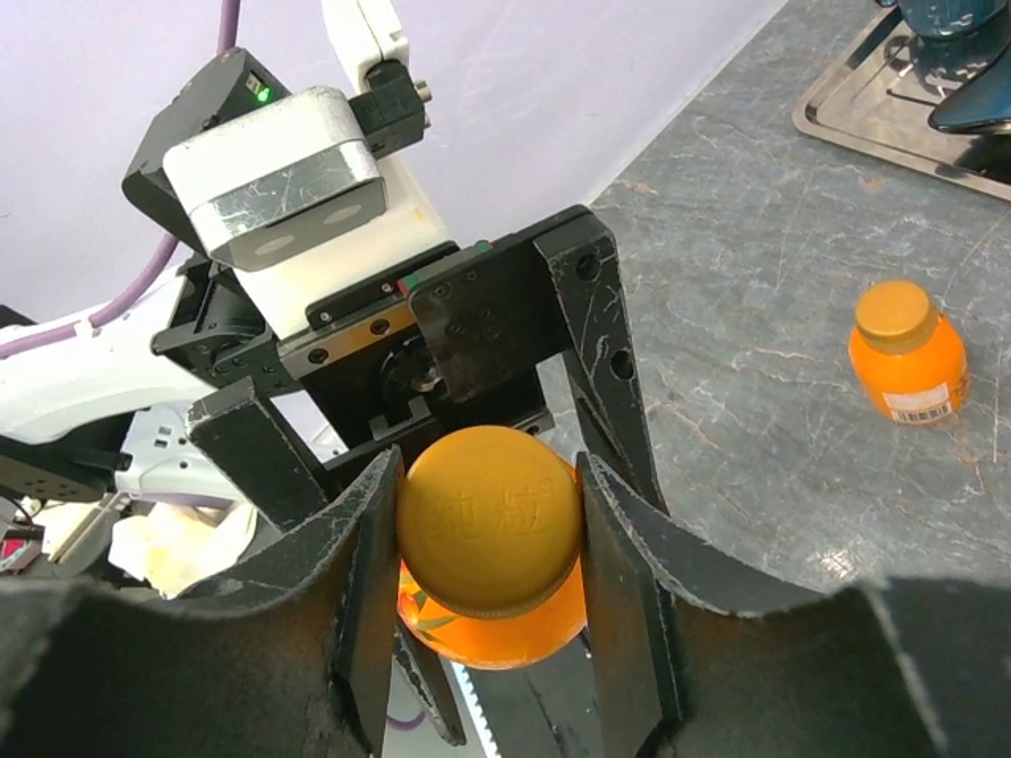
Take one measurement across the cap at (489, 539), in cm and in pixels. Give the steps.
Real size ≈ 3.9 cm
Endpoints: (489, 427), (489, 618)
Apparent size = 618 − 427 = 191 px
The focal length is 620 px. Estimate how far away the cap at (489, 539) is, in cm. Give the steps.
Distance from the camera = focal length × real size / apparent size = 620 × 3.9 / 191 = 12.7 cm
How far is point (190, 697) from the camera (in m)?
0.049
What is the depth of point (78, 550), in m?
1.304
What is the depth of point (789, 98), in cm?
63.1
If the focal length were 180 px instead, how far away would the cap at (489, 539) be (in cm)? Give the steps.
Distance from the camera = focal length × real size / apparent size = 180 × 3.9 / 191 = 3.7 cm
